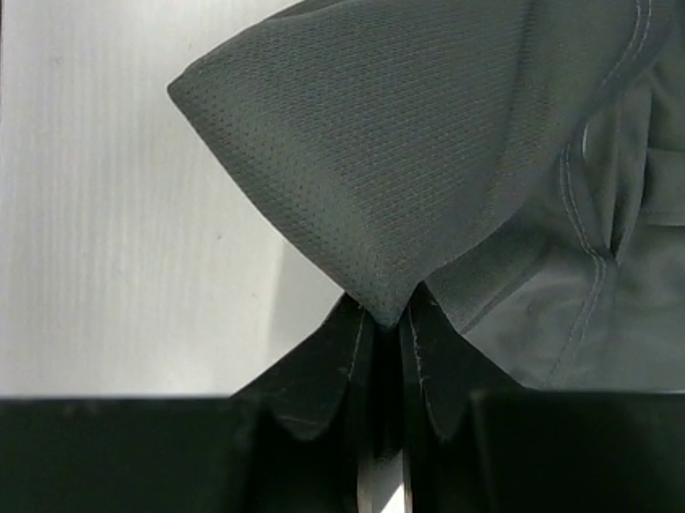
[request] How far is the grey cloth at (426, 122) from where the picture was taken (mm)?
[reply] 130 mm
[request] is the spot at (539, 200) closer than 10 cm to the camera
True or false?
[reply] false
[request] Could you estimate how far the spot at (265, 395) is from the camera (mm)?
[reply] 82 mm
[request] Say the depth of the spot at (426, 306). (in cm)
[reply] 12.0 cm
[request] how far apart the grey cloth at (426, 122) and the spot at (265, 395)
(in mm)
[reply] 71 mm
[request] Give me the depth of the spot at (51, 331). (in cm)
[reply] 25.6 cm
